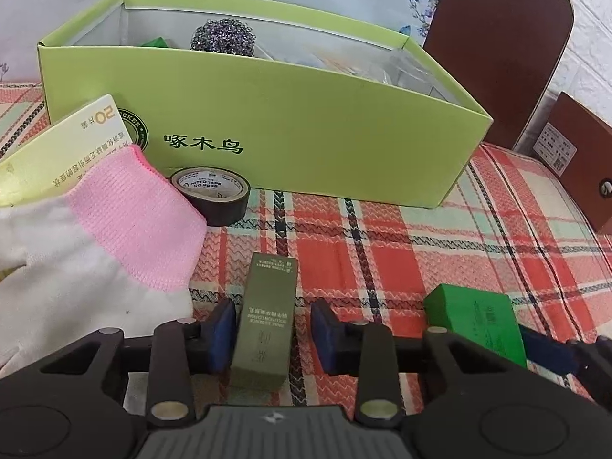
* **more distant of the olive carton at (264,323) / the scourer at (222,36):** scourer
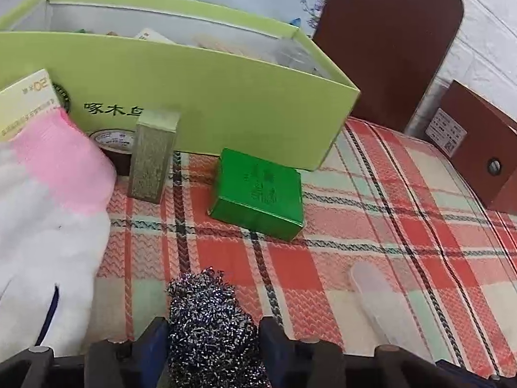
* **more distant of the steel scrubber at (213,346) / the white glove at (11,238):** white glove
